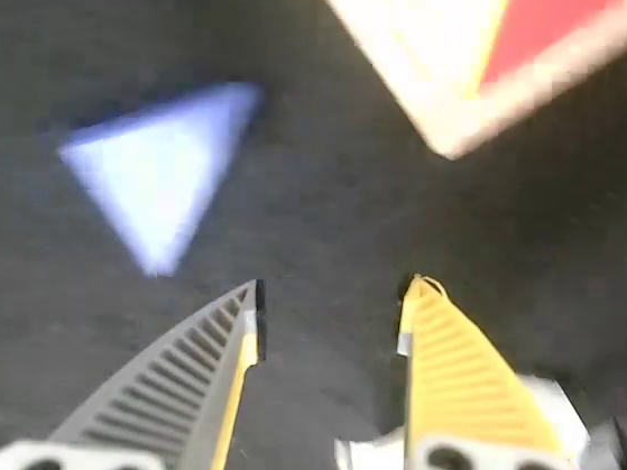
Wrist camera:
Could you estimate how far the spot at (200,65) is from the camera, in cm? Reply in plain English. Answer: Looks like 12.1cm.
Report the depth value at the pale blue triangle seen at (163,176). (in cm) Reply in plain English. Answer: The depth is 12.8cm.
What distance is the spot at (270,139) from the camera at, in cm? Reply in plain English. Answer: Somewhere near 13.7cm.
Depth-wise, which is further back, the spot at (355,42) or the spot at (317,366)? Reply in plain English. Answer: The spot at (317,366) sits farther back.
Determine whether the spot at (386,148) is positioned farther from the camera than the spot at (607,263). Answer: no
